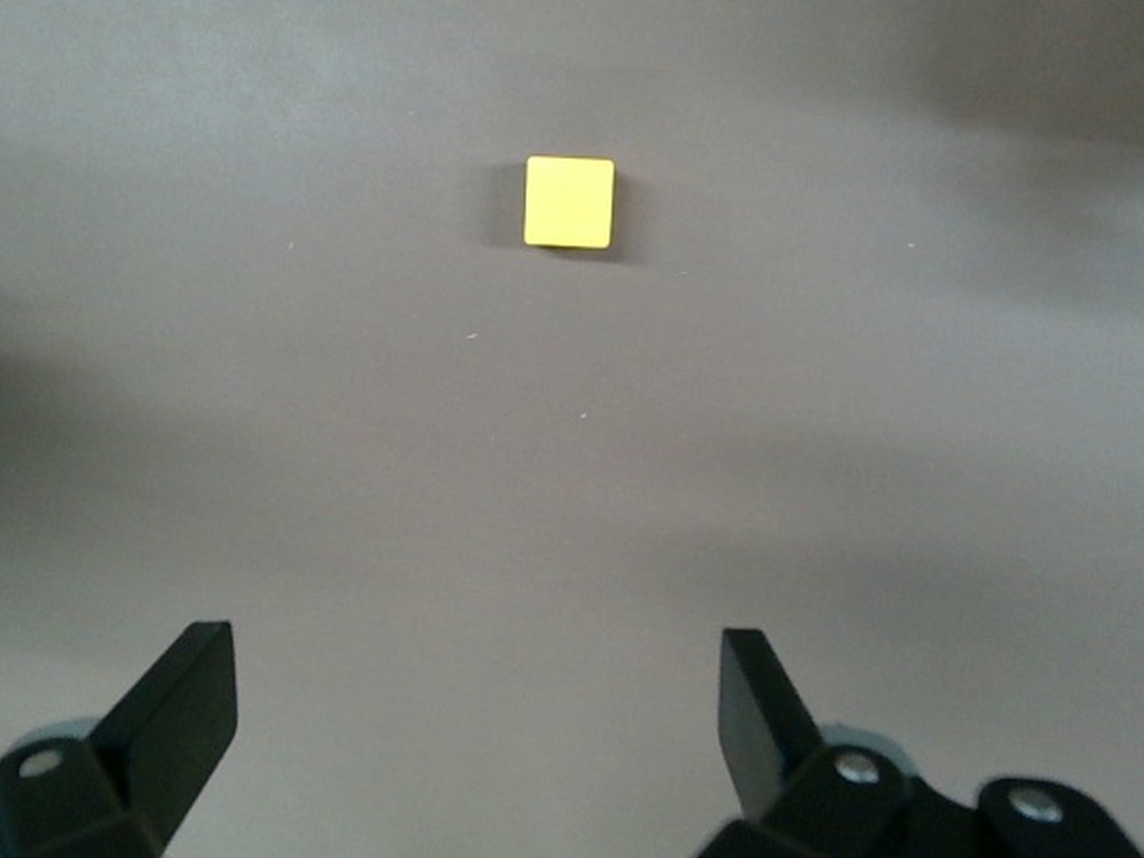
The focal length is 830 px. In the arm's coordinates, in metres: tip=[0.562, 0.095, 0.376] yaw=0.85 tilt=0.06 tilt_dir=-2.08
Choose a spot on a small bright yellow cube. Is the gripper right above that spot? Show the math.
Small bright yellow cube: at (569, 193)
Spot straight below the gripper: (549, 366)
Gap right in the image ≈ 0.015 m
Gap up in the image ≈ 0.107 m
Image right, in the arm's axes = (cos(yaw), sin(yaw)) = (cos(0.85), sin(0.85)) = (0.660, 0.751)
Image up, in the arm's axes = (-sin(yaw), cos(yaw)) = (-0.751, 0.660)
Move = gap right × image right + gap up × image up = 0.015 × (0.660, 0.751) + 0.107 × (-0.751, 0.660) = (-0.070, 0.082) m
New position = tip + move = (0.562, 0.095) + (-0.070, 0.082) = (0.492, 0.177) m
Distance to move = √((-0.070)² + 0.082²) = 0.108 m
Lined up (within 0.02 m)? 0.108 ≥ 0.02, so no
